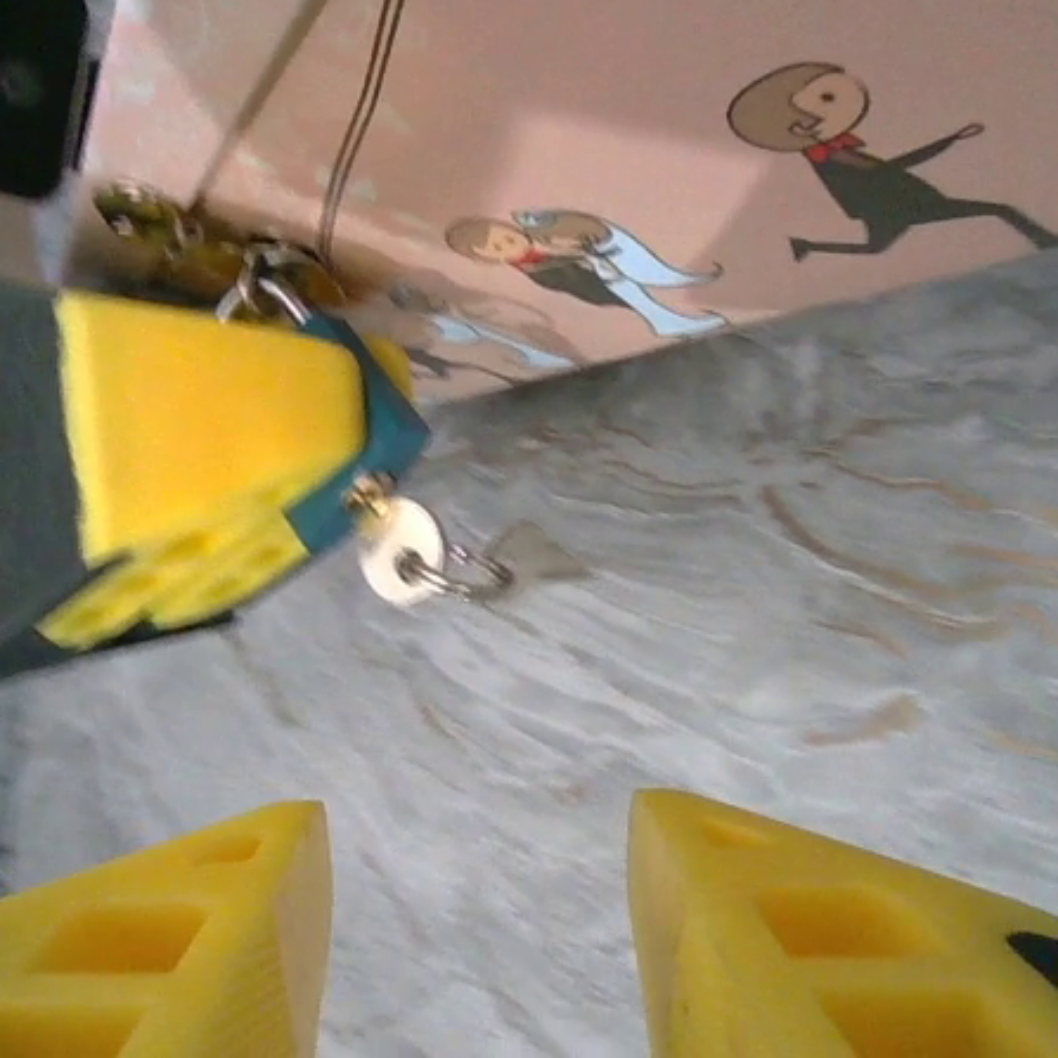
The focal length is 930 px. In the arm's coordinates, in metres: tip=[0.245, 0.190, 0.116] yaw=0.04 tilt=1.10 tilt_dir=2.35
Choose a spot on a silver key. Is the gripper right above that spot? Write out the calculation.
Silver key: at (396, 552)
Going straight down, the gripper lands at: (967, 796)
Gap right in the image ≈ -0.024 m
Gap up in the image ≈ 0.034 m
Image right, in the arm's axes = (cos(yaw), sin(yaw)) = (cos(0.04), sin(0.04)) = (0.999, 0.040)
Image up, in the arm's axes = (-sin(yaw), cos(yaw)) = (-0.040, 0.999)
Move = gap right × image right + gap up × image up = -0.024 × (0.999, 0.040) + 0.034 × (-0.040, 0.999) = (-0.025, 0.033) m
Goal = tip + move = (0.245, 0.190) + (-0.025, 0.033) = (0.220, 0.223) m
Distance to move = √((-0.025)² + 0.033²) = 0.041 m
Lined up (within 0.02 m)? 0.041 ≥ 0.02, so no
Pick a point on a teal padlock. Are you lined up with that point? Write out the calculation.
Teal padlock: at (389, 427)
Going straight down, the gripper lands at: (967, 796)
Gap right in the image ≈ -0.020 m
Gap up in the image ≈ 0.051 m
Image right, in the arm's axes = (cos(yaw), sin(yaw)) = (cos(0.04), sin(0.04)) = (0.999, 0.040)
Image up, in the arm's axes = (-sin(yaw), cos(yaw)) = (-0.040, 0.999)
Move = gap right × image right + gap up × image up = -0.020 × (0.999, 0.040) + 0.051 × (-0.040, 0.999) = (-0.022, 0.050) m
Goal = tip + move = (0.245, 0.190) + (-0.022, 0.050) = (0.223, 0.240) m
Distance to move = √((-0.022)² + 0.050²) = 0.055 m
Lined up (within 0.02 m)? 0.055 ≥ 0.02, so no
